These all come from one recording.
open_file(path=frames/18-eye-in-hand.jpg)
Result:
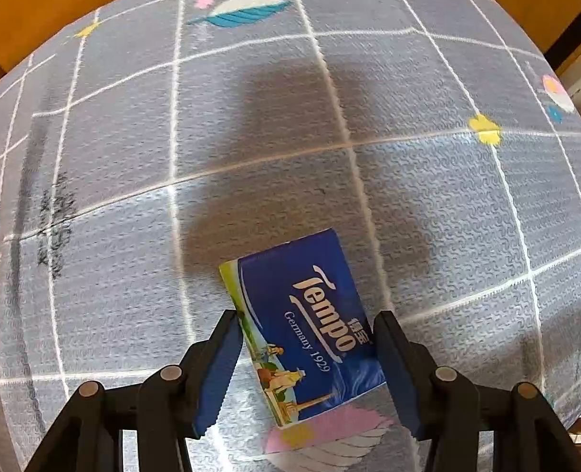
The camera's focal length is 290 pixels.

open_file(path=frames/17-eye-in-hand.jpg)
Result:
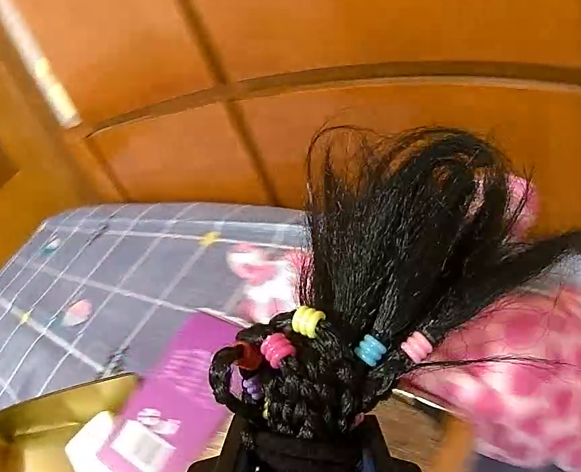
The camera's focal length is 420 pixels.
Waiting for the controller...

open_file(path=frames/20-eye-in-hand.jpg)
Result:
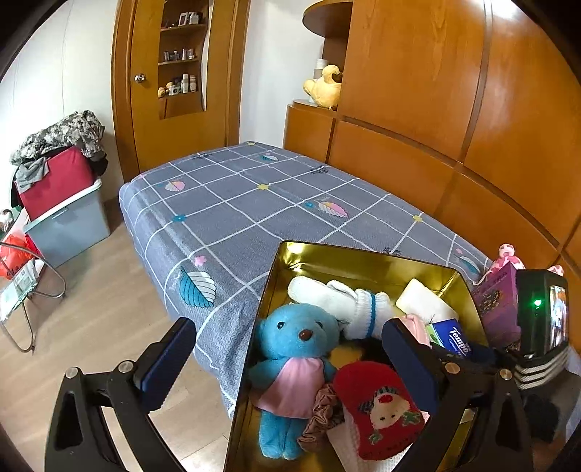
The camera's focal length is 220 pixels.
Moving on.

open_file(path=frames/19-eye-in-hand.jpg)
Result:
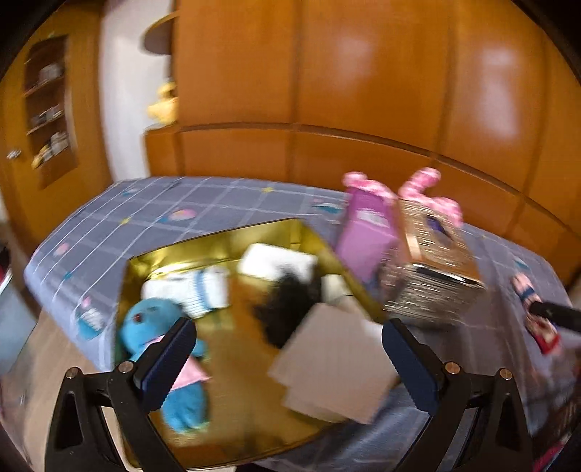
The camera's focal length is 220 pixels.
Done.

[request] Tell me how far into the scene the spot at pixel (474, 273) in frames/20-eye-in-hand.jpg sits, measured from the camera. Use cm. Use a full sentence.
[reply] The spot at pixel (474, 273) in frames/20-eye-in-hand.jpg sits 33.5 centimetres from the camera.
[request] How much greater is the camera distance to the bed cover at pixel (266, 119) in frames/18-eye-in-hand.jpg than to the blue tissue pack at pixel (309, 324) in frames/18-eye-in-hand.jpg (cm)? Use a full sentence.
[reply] The bed cover at pixel (266, 119) in frames/18-eye-in-hand.jpg is farther from the camera than the blue tissue pack at pixel (309, 324) in frames/18-eye-in-hand.jpg by 6.2 centimetres.
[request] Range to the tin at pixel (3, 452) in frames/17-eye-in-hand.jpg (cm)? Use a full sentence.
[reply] The camera is separated from the tin at pixel (3, 452) in frames/17-eye-in-hand.jpg by 36.0 centimetres.
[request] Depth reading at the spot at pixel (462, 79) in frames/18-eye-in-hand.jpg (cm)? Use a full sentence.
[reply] The camera depth at the spot at pixel (462, 79) in frames/18-eye-in-hand.jpg is 17.6 centimetres.
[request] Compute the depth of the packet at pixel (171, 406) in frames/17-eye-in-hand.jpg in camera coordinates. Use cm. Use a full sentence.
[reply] From the lens, the packet at pixel (171, 406) in frames/17-eye-in-hand.jpg is about 22.0 centimetres away.
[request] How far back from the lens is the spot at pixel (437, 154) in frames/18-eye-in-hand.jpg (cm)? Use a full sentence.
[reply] The spot at pixel (437, 154) in frames/18-eye-in-hand.jpg has a depth from the camera of 16.3 centimetres.
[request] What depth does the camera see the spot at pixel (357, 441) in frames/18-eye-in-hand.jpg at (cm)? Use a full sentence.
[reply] Looking through the camera, the spot at pixel (357, 441) in frames/18-eye-in-hand.jpg is about 12.6 centimetres away.
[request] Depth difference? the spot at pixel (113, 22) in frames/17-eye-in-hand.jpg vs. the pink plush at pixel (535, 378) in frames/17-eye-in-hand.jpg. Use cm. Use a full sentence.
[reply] Behind the pink plush at pixel (535, 378) in frames/17-eye-in-hand.jpg, at a greater camera distance, sits the spot at pixel (113, 22) in frames/17-eye-in-hand.jpg, by 32.8 centimetres.
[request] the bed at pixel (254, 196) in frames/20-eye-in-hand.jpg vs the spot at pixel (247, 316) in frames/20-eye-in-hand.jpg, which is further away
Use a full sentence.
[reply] When the bed at pixel (254, 196) in frames/20-eye-in-hand.jpg and the spot at pixel (247, 316) in frames/20-eye-in-hand.jpg are compared by camera distance, the farther is the bed at pixel (254, 196) in frames/20-eye-in-hand.jpg.
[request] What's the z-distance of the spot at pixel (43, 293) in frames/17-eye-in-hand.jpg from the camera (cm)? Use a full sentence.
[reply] The image puts the spot at pixel (43, 293) in frames/17-eye-in-hand.jpg at a depth of 64.2 centimetres.
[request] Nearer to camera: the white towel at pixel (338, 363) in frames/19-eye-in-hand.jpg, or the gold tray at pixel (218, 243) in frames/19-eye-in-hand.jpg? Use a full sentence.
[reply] Between the white towel at pixel (338, 363) in frames/19-eye-in-hand.jpg and the gold tray at pixel (218, 243) in frames/19-eye-in-hand.jpg, the lens is nearest to the white towel.
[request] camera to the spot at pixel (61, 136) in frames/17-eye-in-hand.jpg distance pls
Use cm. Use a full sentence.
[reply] Seen from the camera, the spot at pixel (61, 136) in frames/17-eye-in-hand.jpg lies at a depth of 180.4 centimetres.
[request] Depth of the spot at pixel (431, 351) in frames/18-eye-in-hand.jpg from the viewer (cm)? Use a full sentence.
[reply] The distance from the camera to the spot at pixel (431, 351) in frames/18-eye-in-hand.jpg comes out to 13.7 centimetres.
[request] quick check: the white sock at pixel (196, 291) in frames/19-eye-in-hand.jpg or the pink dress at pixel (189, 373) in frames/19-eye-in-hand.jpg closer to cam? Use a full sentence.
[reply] In the comparison between the white sock at pixel (196, 291) in frames/19-eye-in-hand.jpg and the pink dress at pixel (189, 373) in frames/19-eye-in-hand.jpg, the closer to the camera is the pink dress.
